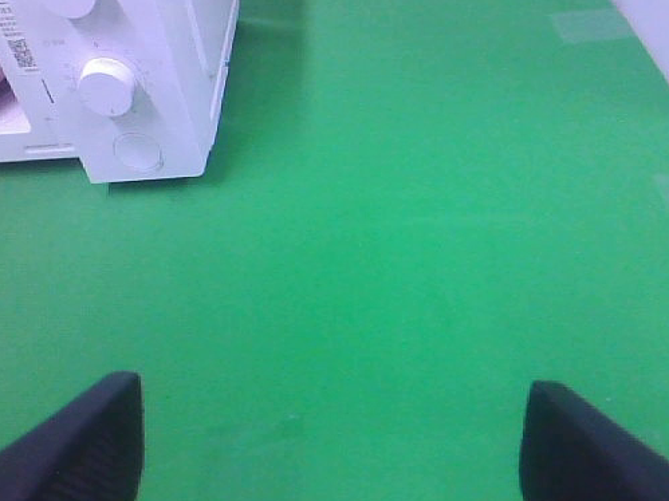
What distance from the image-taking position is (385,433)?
1.230ft

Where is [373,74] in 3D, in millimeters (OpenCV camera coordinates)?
(36, -163, 621)

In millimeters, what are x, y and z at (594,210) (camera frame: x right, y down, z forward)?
(184, -28, 476)

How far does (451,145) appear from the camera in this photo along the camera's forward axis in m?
0.541

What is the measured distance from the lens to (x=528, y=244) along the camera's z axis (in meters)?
0.460

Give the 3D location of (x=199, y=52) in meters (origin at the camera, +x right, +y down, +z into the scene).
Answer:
(-0.103, -0.151, 0.515)

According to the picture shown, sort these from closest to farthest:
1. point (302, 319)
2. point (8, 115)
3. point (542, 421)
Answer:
point (542, 421) < point (302, 319) < point (8, 115)

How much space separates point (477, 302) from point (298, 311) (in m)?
0.117

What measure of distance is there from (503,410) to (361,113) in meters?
0.301

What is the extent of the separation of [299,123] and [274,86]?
0.067 m

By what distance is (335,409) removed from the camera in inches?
15.31

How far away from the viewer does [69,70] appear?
0.451 meters

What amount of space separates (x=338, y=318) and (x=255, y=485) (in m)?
0.118

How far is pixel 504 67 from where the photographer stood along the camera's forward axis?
60.7 centimetres

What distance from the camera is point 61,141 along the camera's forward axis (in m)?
0.501

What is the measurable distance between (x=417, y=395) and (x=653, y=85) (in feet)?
1.189

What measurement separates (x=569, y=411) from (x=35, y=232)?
495mm

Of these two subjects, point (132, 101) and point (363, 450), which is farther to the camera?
point (132, 101)

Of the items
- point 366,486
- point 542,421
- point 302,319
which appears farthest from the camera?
point 302,319

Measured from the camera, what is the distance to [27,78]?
456mm

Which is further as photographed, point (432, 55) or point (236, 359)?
point (432, 55)

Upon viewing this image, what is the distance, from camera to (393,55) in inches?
25.16
